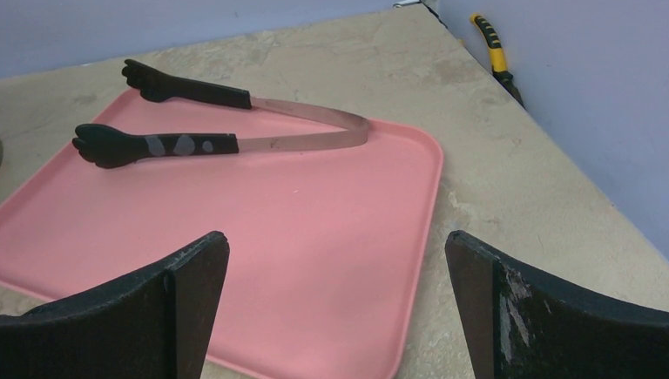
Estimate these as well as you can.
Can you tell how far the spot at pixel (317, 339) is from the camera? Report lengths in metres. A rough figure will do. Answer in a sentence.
The spot at pixel (317, 339) lies at roughly 0.22 metres from the camera.
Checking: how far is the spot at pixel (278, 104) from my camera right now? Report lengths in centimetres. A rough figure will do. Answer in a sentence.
In camera coordinates, the spot at pixel (278, 104) has a depth of 34 centimetres.
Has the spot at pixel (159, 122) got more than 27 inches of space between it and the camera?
nope
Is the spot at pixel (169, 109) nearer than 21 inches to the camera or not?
yep
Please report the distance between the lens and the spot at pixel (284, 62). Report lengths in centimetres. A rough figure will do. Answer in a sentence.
The range from the camera to the spot at pixel (284, 62) is 41 centimetres.
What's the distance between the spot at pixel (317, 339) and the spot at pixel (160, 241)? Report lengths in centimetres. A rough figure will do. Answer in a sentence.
The distance of the spot at pixel (317, 339) from the spot at pixel (160, 241) is about 13 centimetres.
